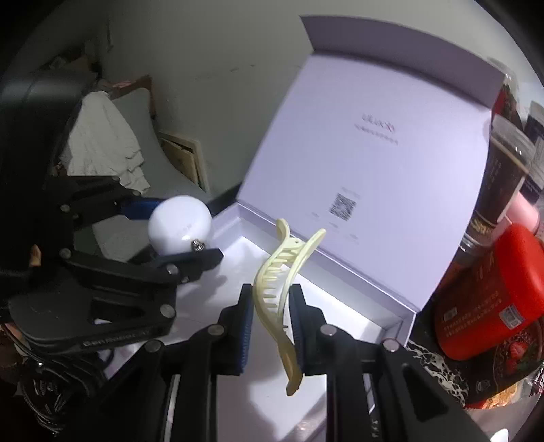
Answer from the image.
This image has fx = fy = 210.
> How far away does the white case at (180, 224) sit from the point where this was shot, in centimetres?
13 centimetres, roughly.
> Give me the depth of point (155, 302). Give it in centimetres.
Approximately 8 centimetres.
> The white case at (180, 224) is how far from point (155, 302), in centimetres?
The distance is about 6 centimetres.
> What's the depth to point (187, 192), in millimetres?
That's 783 millimetres.
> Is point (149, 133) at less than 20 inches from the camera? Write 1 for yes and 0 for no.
0
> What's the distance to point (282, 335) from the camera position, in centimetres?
It's 10 centimetres away.
